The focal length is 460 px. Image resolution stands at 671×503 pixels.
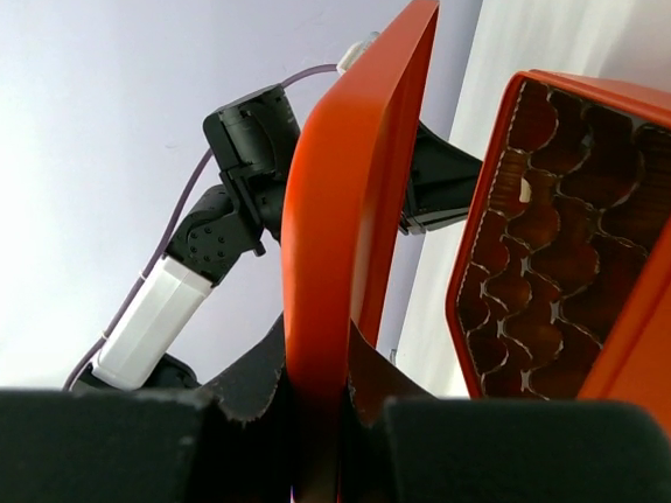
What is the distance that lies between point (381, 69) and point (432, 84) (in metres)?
0.590

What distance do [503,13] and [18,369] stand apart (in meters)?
1.079

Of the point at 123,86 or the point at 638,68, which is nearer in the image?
the point at 638,68

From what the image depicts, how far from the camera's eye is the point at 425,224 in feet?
1.188

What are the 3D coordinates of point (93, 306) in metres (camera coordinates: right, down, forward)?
(-0.457, 0.104, 0.847)

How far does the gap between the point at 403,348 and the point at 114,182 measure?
55.3 cm

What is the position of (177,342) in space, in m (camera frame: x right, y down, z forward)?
(-0.312, 0.180, 0.893)

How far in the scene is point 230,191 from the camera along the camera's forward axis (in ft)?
1.229

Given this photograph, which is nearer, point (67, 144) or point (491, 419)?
point (491, 419)

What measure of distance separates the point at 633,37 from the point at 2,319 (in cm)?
104.7

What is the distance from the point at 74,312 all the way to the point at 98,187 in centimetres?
28.2

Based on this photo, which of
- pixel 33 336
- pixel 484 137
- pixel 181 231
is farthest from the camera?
pixel 33 336

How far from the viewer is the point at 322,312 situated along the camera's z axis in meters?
0.079

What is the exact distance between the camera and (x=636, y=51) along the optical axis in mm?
260

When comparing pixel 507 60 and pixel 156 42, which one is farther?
pixel 156 42

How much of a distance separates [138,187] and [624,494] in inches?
30.55

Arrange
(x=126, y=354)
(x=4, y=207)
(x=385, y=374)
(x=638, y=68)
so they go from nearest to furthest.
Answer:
(x=385, y=374) → (x=638, y=68) → (x=126, y=354) → (x=4, y=207)

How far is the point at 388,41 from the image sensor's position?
12.2 centimetres

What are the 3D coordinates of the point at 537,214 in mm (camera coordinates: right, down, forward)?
(127, -23, 289)

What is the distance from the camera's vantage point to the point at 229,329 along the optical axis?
87.1cm

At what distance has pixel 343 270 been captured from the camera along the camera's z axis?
0.076m

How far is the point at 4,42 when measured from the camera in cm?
62.5

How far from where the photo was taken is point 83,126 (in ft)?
2.228
